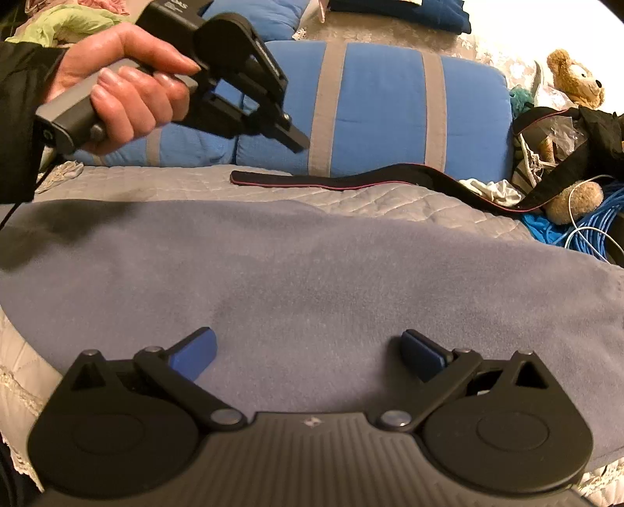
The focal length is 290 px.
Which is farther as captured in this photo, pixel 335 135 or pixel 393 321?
pixel 335 135

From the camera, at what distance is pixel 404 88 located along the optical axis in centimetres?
47.3

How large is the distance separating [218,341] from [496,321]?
6.12 inches

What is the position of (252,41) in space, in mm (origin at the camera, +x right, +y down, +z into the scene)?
(-40, -153, 153)

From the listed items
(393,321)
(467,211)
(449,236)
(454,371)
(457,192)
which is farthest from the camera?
(457,192)

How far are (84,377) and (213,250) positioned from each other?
144 mm

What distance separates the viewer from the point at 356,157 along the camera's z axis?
51.5 centimetres

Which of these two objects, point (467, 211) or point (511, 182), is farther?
point (511, 182)

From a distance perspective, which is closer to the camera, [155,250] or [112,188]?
[155,250]

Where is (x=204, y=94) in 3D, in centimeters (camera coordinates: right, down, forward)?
(-8.7, -14.0, 20.0)

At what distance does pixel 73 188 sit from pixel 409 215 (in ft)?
2.163

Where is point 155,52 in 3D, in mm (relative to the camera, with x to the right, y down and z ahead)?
(-100, -137, 131)

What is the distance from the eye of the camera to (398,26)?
52.2 centimetres

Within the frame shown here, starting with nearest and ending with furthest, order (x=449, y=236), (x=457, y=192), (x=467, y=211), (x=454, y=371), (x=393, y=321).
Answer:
(x=454, y=371), (x=393, y=321), (x=449, y=236), (x=467, y=211), (x=457, y=192)

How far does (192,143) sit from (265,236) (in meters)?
0.474

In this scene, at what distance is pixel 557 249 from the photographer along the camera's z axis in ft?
0.558

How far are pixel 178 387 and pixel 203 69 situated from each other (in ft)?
0.688

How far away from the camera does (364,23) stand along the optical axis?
53.6 centimetres

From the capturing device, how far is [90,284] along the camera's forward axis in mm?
161

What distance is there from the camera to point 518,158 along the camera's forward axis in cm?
45.7

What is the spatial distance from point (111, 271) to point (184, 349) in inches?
4.97

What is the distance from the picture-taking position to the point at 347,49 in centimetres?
49.1

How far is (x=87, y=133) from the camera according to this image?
120mm
